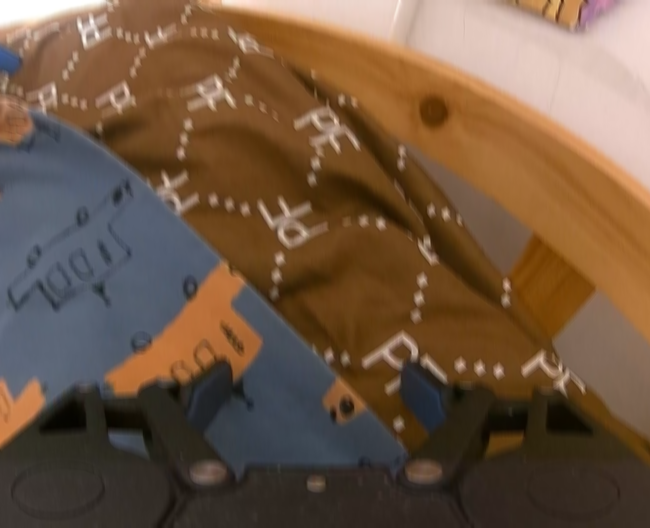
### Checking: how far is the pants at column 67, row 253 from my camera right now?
Approx. 16.4 centimetres

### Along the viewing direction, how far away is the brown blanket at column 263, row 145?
Approx. 20.3 centimetres

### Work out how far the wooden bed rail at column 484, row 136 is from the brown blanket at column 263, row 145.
Approx. 12.7 centimetres

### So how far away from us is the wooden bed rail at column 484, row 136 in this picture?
Approx. 18.7 centimetres

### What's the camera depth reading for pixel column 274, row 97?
Approx. 21.5 centimetres

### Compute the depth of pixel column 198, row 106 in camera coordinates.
Approx. 20.6 centimetres

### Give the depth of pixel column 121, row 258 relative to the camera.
Approx. 16.9 centimetres

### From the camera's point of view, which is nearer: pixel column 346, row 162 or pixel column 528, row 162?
Pixel column 528, row 162

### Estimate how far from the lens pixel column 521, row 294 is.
Approx. 19.3 centimetres

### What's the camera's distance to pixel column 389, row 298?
Approx. 18.7 centimetres

